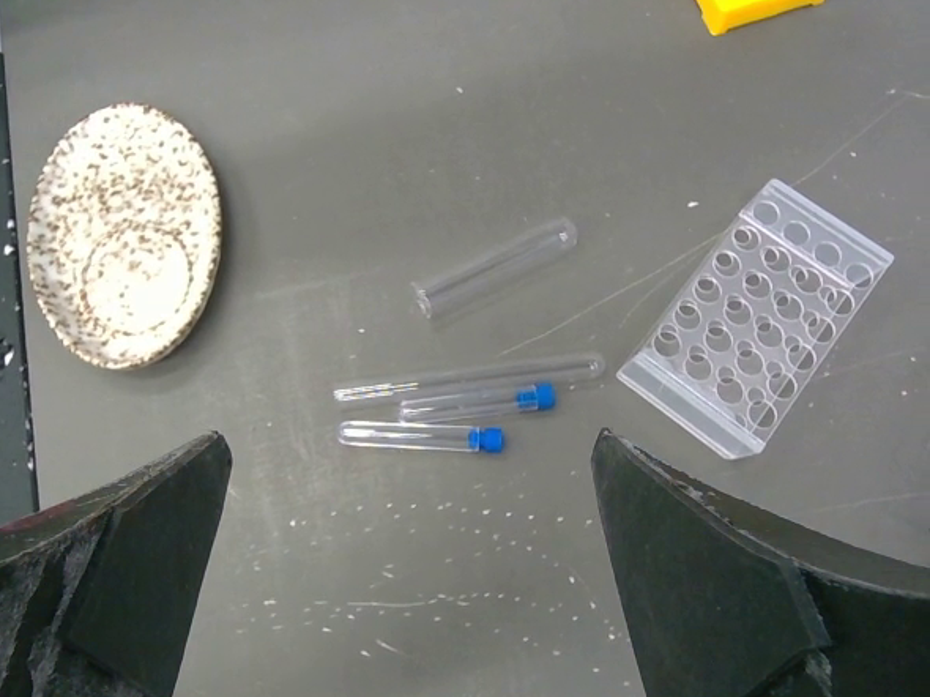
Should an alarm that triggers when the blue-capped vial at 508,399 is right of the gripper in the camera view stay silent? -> no
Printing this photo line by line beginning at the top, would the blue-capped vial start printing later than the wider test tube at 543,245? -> yes
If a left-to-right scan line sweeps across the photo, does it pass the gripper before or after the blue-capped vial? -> before
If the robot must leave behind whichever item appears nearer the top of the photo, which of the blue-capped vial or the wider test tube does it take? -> the blue-capped vial
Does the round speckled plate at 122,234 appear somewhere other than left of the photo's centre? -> no
